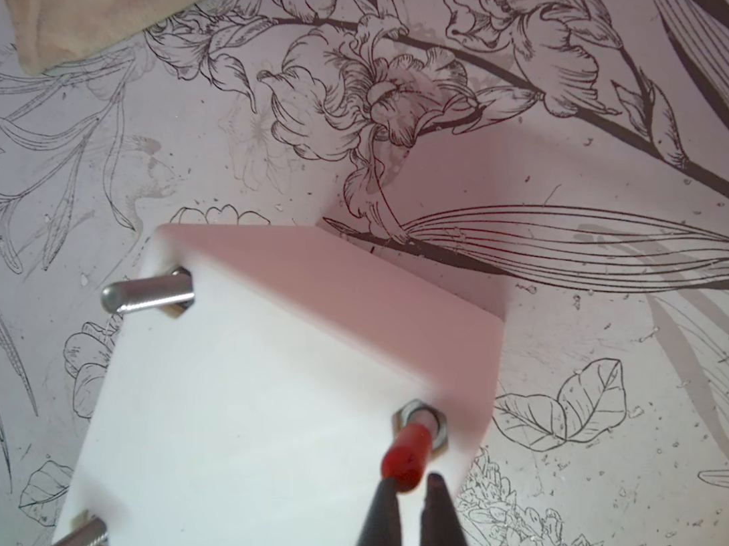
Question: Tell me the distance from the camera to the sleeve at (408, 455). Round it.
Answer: around 10 centimeters

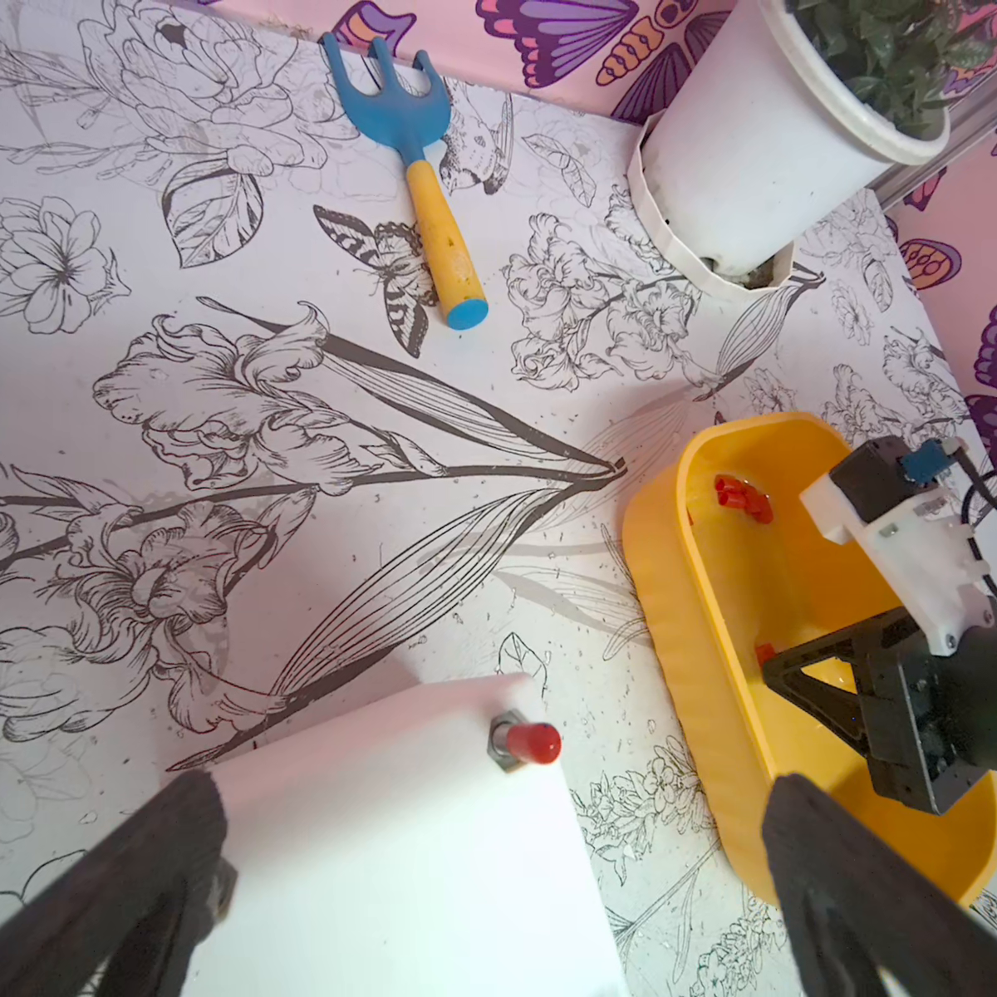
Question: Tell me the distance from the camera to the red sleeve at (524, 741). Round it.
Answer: around 14 centimeters

